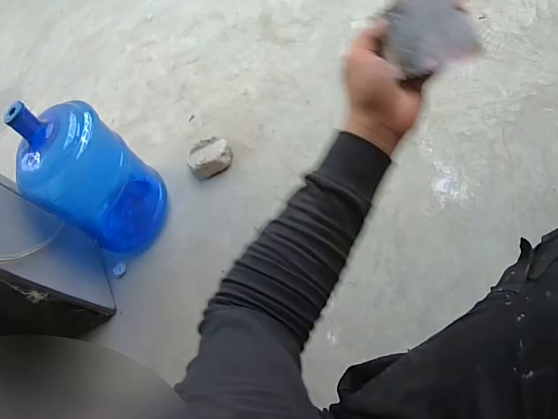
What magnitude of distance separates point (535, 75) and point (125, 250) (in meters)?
1.19

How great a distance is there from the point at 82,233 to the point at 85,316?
0.22 meters

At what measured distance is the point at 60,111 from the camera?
85.4 cm

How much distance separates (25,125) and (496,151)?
3.458ft

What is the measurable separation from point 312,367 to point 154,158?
74.7 cm

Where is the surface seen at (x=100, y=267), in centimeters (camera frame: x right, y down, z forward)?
(-48.2, 16.4, 107.1)

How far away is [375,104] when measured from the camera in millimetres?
387

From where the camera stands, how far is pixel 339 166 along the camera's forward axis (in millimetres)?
396

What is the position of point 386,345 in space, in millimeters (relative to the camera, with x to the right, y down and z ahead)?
(209, 278, 804)

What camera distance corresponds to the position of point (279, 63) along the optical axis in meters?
1.21

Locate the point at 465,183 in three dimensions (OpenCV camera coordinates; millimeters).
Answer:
(421, -53, 895)

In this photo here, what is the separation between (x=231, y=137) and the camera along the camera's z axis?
1.16 meters

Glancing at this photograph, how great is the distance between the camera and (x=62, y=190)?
865mm

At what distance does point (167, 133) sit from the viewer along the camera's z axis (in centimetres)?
123.8

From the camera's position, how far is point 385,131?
39.6 cm

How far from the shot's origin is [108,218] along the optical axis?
1.10 metres

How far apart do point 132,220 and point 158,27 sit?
82.1 cm

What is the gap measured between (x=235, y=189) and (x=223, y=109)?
27.0 centimetres
